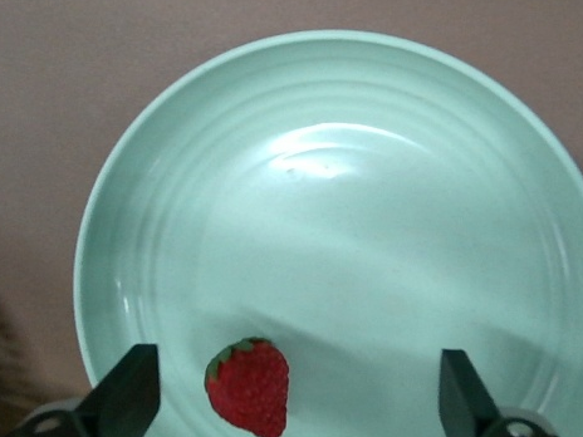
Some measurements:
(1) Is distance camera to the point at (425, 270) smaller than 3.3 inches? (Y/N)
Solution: N
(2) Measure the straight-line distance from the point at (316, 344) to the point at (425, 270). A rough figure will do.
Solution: about 2 inches
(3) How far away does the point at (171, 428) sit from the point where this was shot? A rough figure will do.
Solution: about 8 inches
